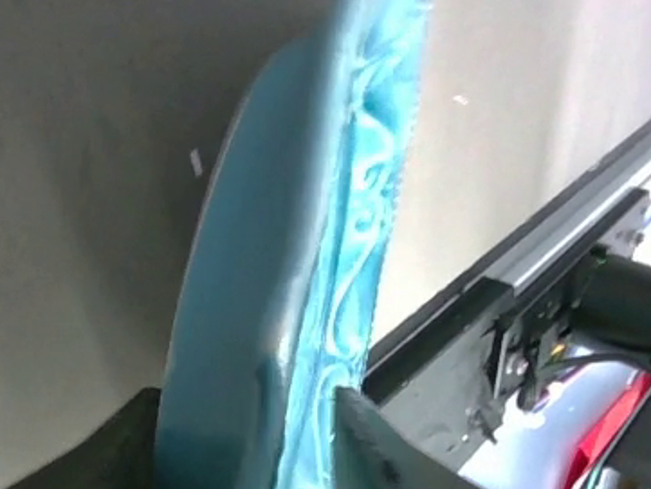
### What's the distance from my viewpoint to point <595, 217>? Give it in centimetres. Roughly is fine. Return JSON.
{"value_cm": 47}

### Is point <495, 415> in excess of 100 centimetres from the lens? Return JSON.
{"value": false}

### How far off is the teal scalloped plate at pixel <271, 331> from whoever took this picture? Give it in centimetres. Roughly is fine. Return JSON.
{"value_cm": 11}

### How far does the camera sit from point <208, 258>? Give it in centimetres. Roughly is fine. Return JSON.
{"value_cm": 12}

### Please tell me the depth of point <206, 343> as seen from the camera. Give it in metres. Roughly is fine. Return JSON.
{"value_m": 0.11}

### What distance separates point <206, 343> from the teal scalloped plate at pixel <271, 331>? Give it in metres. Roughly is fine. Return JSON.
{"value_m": 0.01}

